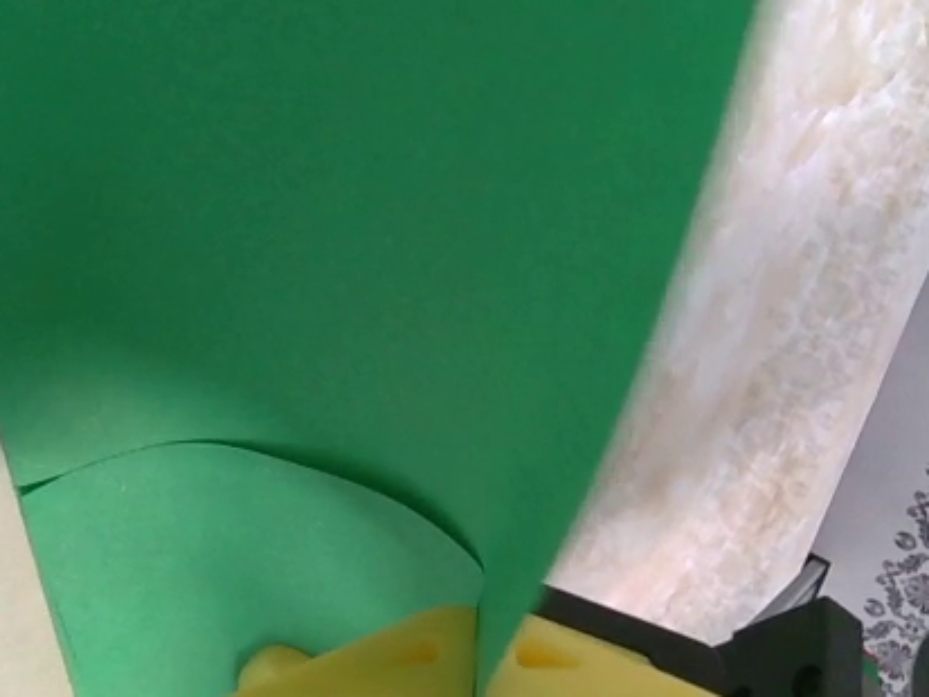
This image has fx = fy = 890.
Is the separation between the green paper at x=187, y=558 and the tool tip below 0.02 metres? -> no
